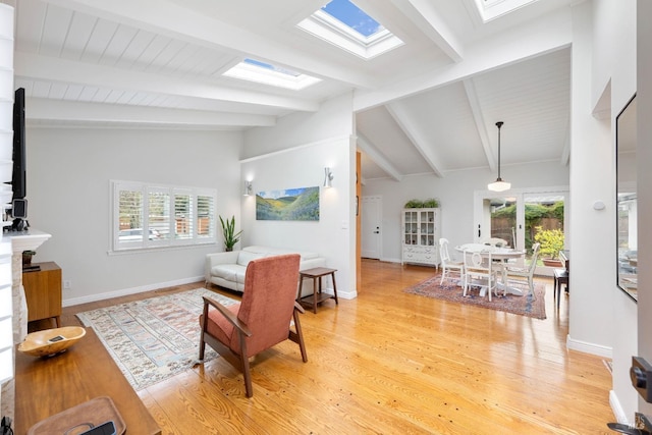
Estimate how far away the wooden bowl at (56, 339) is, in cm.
167.8
